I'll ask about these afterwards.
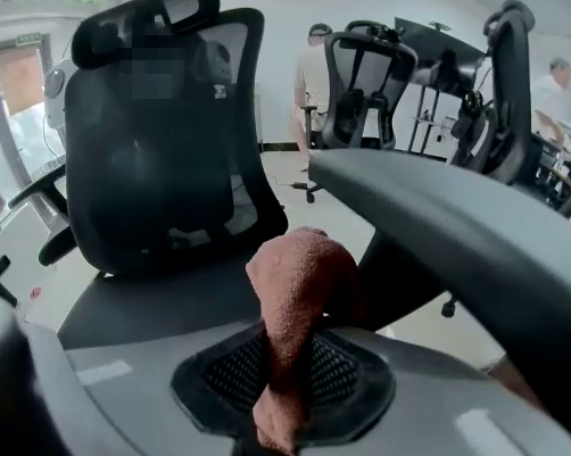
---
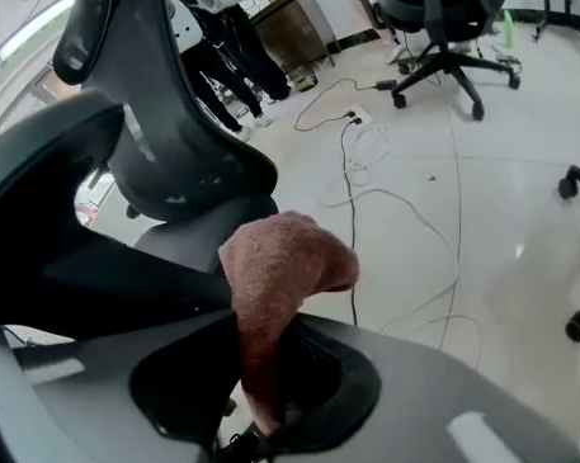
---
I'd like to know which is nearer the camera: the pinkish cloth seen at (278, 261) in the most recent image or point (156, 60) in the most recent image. the pinkish cloth seen at (278, 261) in the most recent image
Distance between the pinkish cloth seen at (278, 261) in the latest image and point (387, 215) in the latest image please roughly 24.5 inches
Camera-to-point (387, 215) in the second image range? roughly 24.2 inches
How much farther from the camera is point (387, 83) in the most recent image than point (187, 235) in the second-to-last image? 21.8 inches
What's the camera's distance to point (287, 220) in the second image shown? roughly 4.1 inches
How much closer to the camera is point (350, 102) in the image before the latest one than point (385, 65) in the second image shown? 8.9 inches
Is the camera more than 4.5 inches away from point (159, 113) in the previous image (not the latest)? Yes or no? yes
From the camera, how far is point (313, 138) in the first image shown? roughly 43.4 inches
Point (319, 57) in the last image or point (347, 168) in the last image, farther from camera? point (319, 57) in the last image
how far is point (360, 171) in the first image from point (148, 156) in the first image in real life roughly 13.7 inches
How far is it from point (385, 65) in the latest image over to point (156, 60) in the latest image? roughly 59.5 inches
